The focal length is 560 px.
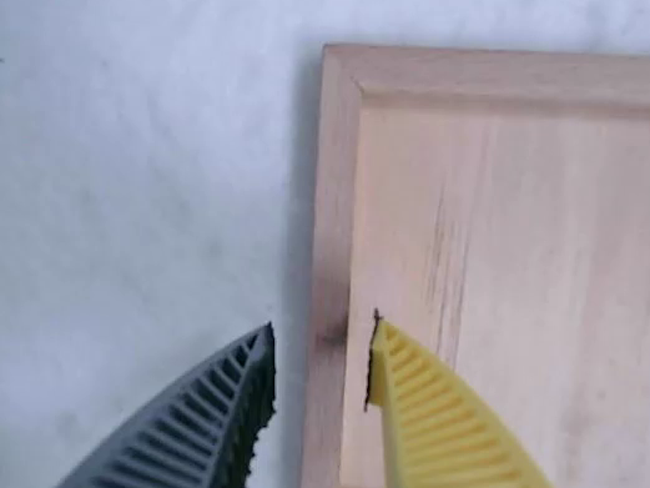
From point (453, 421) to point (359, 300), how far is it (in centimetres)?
4.5

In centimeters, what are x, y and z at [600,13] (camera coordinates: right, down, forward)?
(6.1, -5.1, 12.7)

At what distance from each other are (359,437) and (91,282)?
0.077 metres

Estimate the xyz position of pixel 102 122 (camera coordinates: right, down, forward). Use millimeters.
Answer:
(-53, -29, 133)

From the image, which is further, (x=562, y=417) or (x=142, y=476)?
(x=562, y=417)

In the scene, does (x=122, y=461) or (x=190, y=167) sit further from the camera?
(x=190, y=167)

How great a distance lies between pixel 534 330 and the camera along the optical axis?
0.136m

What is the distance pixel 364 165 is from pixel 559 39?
0.051 m

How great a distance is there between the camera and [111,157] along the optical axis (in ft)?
0.439

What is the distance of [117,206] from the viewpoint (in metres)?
0.135

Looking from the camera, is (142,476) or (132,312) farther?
(132,312)

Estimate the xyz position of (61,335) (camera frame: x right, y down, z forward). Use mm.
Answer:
(-66, 23, 140)

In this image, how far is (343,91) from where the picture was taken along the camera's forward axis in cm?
12.6

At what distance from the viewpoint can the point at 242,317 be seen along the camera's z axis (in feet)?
0.452

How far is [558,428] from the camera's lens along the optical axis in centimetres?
13.9

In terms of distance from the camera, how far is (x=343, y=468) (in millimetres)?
142

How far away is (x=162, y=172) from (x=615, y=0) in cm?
10.9

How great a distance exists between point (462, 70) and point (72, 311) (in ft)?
0.357

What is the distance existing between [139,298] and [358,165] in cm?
6.3

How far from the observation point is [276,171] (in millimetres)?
133

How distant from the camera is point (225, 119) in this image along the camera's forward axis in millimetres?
132
